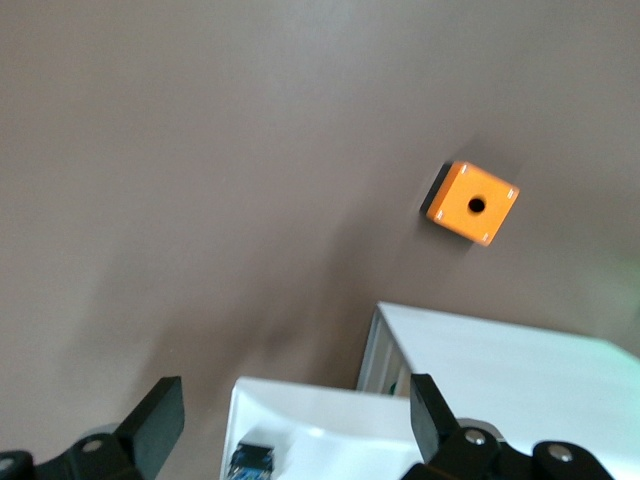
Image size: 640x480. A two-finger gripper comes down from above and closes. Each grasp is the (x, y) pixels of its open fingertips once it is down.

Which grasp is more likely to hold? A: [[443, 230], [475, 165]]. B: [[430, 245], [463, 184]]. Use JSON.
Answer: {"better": "A", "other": "finger_hits_object"}

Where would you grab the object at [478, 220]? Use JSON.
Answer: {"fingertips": [[450, 234], [486, 170]]}

